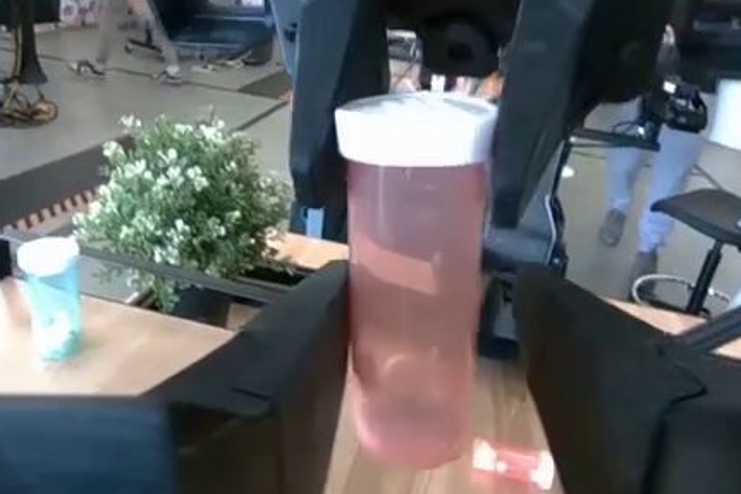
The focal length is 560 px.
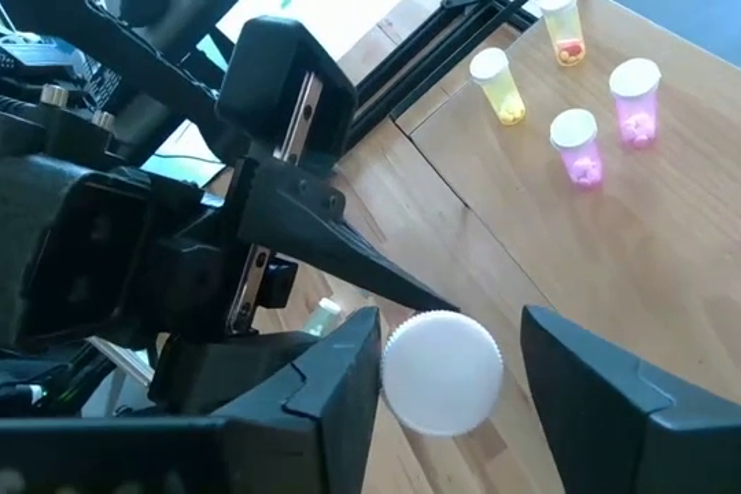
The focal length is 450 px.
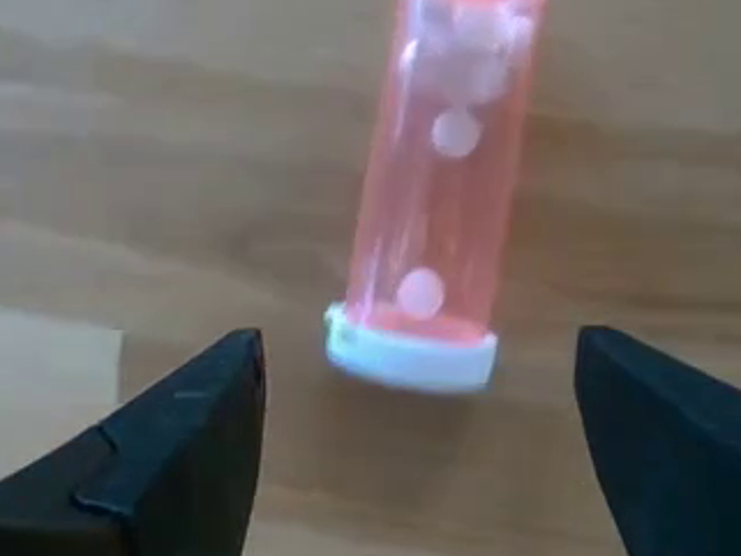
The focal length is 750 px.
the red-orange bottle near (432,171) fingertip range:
3.4 cm
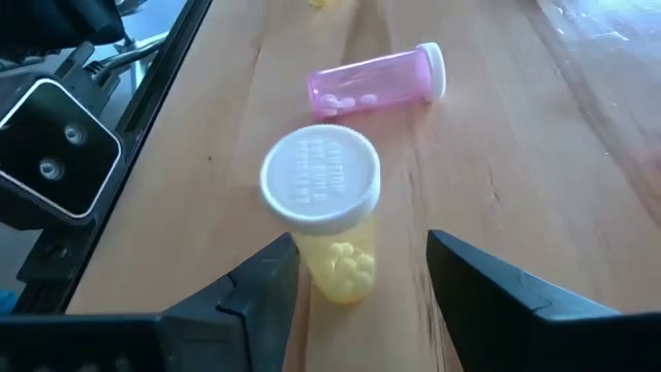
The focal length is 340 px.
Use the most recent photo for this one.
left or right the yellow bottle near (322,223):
Left
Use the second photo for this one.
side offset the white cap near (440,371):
0.5 cm left
